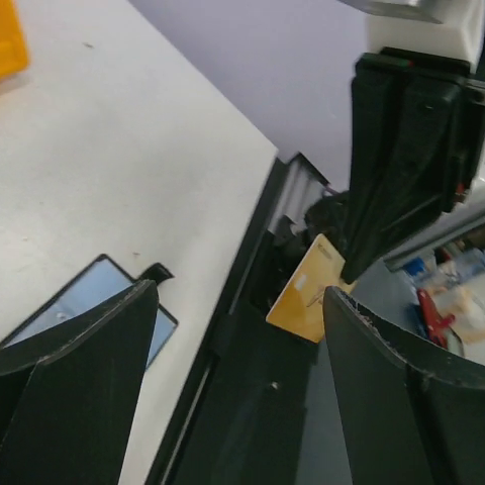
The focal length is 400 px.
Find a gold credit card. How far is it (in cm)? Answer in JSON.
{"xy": [297, 310], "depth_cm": 23.1}
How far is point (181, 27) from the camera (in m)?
0.69
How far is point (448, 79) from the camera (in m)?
0.19
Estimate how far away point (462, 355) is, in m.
0.85
